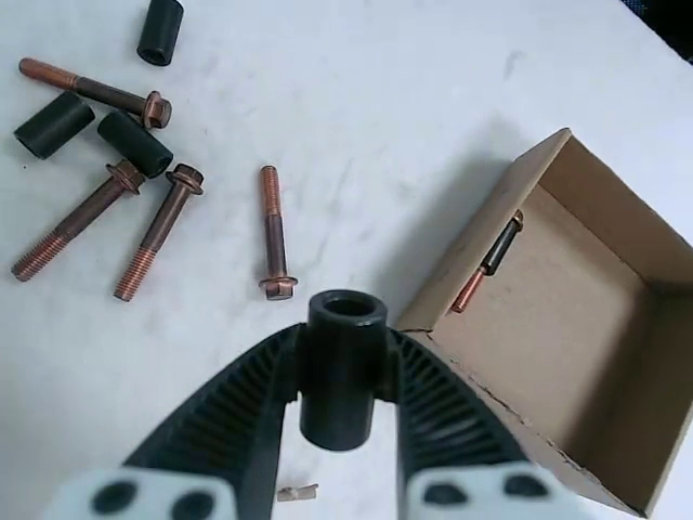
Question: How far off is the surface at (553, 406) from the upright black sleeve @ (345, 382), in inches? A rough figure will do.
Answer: Approx. 9in

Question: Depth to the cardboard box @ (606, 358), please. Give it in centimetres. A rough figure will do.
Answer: Approx. 32cm

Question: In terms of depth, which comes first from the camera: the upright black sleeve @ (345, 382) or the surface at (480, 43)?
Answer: The upright black sleeve @ (345, 382)

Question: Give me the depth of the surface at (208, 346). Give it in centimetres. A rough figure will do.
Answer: Approx. 25cm

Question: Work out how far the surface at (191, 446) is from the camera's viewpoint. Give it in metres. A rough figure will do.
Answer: Approx. 0.09m

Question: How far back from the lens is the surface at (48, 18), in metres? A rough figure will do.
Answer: Approx. 0.26m

